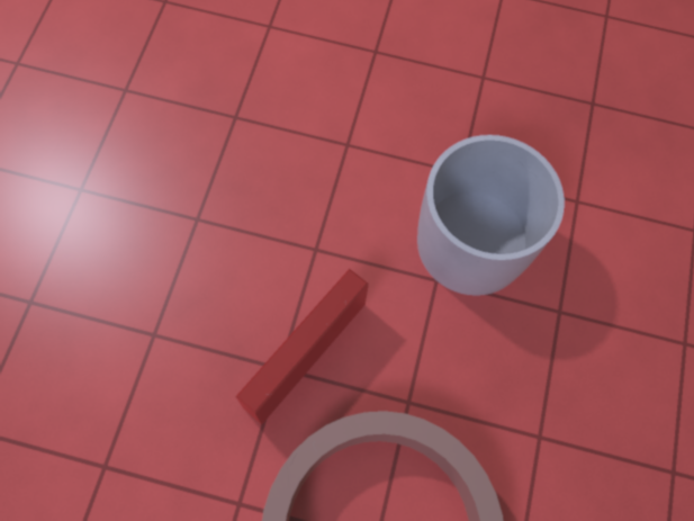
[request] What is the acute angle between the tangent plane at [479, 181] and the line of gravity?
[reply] 3 degrees
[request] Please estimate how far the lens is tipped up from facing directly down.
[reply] 21 degrees
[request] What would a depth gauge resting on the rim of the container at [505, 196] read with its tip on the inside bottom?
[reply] 4.8 cm
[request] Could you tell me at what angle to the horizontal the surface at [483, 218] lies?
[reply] 0 degrees
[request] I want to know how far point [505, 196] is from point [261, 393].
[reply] 14.9 cm
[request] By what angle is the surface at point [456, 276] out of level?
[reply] 88 degrees
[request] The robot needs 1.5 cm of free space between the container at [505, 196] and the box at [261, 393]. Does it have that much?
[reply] Yes
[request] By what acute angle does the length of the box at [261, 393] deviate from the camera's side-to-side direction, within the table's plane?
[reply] 50 degrees
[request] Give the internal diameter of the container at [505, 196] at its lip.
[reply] 5.3 cm
